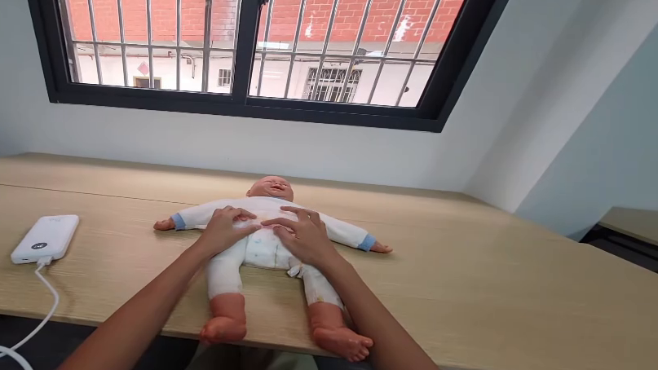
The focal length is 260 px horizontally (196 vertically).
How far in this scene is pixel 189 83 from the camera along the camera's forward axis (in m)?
3.484

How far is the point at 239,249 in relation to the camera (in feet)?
1.296

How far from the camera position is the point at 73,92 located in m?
0.667

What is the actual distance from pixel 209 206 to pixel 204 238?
157 mm

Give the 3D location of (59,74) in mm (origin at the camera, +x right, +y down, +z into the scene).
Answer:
(-914, -522, 638)

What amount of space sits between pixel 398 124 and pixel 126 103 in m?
1.025

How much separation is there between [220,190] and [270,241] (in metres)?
0.400

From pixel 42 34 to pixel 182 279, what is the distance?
112.8 cm

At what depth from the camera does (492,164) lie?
114.5 cm

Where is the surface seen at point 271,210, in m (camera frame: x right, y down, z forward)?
(-0.112, 0.068, 0.513)

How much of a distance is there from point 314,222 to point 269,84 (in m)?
4.544

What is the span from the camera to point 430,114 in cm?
108.6

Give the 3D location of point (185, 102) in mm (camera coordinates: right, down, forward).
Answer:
(-462, -368, 755)

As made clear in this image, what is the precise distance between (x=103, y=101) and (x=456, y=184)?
1376mm

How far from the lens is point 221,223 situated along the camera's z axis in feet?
1.278

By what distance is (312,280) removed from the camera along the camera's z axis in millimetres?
397

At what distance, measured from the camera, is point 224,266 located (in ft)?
1.157

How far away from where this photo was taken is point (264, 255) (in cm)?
40.8
